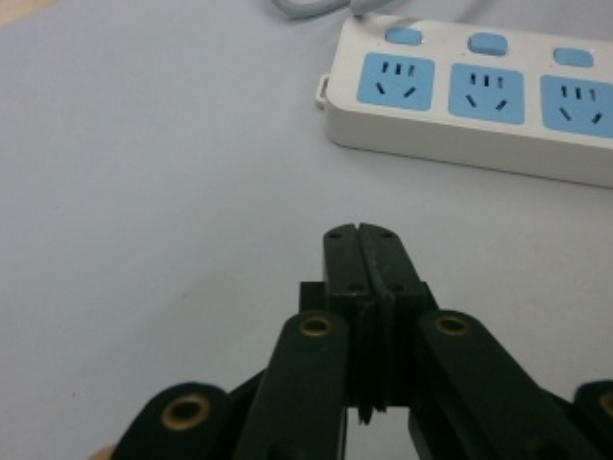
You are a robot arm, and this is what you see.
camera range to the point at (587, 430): 5 centimetres.
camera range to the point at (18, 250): 20 centimetres.
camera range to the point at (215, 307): 18 centimetres.
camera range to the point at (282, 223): 20 centimetres.
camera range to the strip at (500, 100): 19 centimetres.
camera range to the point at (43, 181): 22 centimetres.
